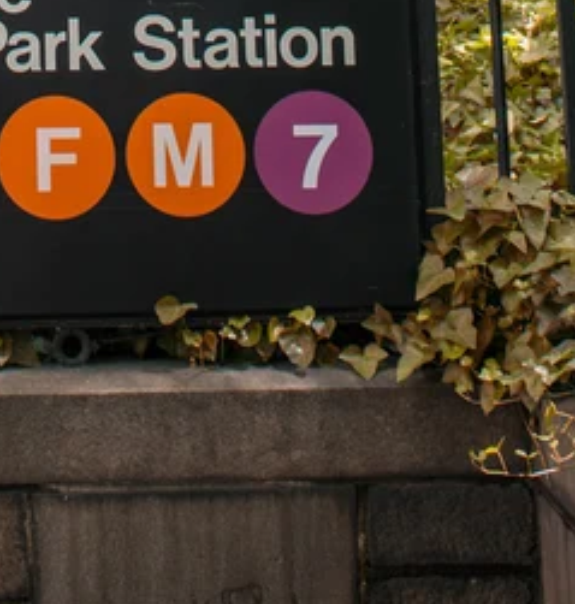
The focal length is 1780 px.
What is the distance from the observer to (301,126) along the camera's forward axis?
16.9 feet

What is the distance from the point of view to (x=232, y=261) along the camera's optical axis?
16.8 ft

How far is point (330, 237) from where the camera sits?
5.13m

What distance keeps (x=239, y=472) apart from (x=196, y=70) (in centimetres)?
116

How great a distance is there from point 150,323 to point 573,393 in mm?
1226

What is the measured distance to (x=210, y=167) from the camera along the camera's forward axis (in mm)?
5118

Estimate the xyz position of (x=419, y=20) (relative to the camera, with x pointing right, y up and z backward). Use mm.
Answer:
(390, 828, -5187)

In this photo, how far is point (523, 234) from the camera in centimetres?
506

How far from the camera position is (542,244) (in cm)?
505

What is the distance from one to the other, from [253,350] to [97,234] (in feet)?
1.84

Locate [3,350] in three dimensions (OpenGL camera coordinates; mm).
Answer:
(-817, -138, -5126)

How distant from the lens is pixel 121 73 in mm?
5113

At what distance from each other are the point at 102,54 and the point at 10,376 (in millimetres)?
962

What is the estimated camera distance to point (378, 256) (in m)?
5.13

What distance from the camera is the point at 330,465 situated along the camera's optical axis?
498 centimetres

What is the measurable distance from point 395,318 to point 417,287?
14 centimetres

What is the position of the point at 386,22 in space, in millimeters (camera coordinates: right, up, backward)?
(289, 818, -5167)

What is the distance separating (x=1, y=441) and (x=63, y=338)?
0.38 metres
